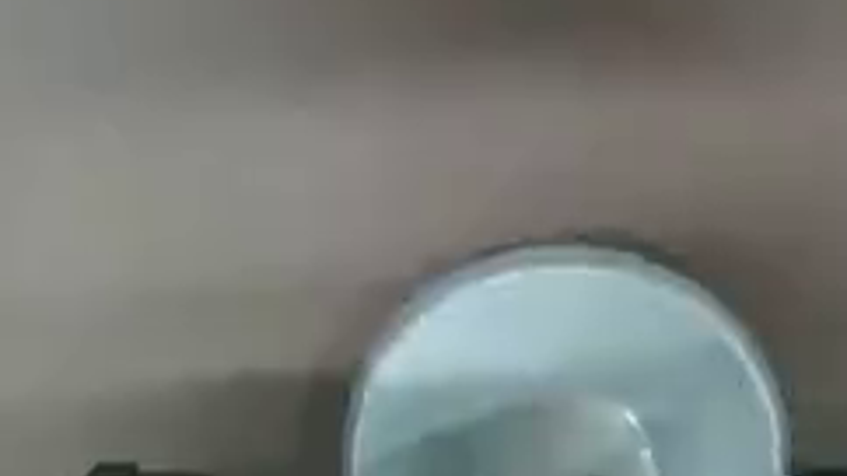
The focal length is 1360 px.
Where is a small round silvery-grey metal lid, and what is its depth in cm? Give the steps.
Position in the image: (561, 449)
Opposite edges: (344, 451), (785, 451)
Apparent size = 785 - 344 = 441 px
Physical size ≈ 6.1 cm
Distance = focal length · physical size / apparent size = 1360 · 6.1 / 441 = 18.8 cm
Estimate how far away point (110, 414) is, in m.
0.19
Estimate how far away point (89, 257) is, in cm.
18.8
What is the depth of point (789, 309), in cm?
19.1
